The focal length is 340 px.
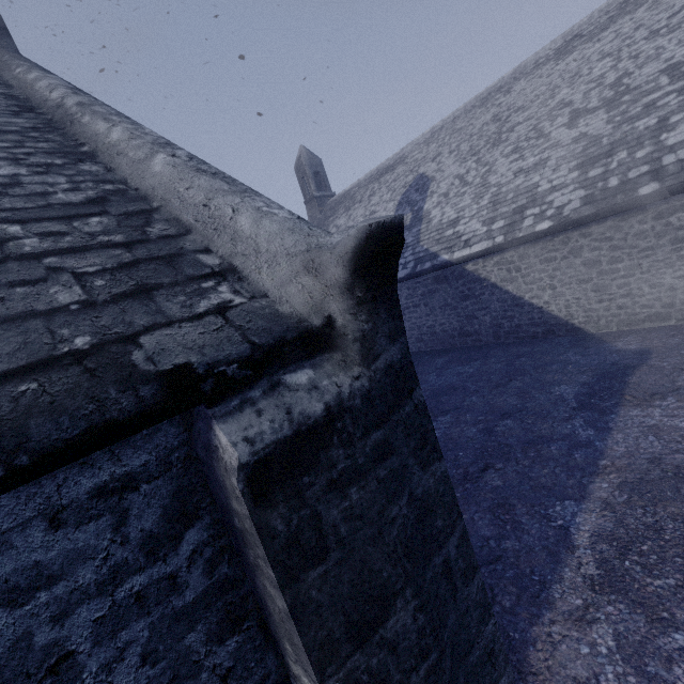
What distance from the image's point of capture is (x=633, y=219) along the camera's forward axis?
749 centimetres

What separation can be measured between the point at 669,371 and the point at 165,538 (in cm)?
762

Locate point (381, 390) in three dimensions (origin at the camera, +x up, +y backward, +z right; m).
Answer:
(-0.27, -1.88, 0.21)

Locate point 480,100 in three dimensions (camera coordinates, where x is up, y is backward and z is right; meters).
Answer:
(10.11, -14.35, 5.81)

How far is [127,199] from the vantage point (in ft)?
8.69

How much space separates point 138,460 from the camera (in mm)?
1482

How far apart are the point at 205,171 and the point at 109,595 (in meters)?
2.72

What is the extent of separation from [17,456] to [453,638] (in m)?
2.49

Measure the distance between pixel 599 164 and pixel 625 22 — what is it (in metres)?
5.99

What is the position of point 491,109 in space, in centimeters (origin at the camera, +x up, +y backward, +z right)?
(913, -1343, 585)

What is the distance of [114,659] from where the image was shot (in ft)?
4.44

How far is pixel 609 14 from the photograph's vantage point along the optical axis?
35.8 feet

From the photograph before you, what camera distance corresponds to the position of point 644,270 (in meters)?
7.63

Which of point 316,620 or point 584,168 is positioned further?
point 584,168

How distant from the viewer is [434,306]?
11945 millimetres

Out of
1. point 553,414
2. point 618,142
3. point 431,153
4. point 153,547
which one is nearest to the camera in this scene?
point 153,547

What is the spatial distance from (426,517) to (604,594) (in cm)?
208

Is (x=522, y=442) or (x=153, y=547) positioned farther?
(x=522, y=442)

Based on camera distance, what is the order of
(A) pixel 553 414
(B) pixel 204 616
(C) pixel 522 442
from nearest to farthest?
(B) pixel 204 616 < (C) pixel 522 442 < (A) pixel 553 414

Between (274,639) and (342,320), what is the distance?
1.68 m

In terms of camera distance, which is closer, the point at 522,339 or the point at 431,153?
the point at 522,339

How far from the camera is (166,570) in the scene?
1.49 metres

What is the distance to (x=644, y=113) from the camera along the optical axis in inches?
317
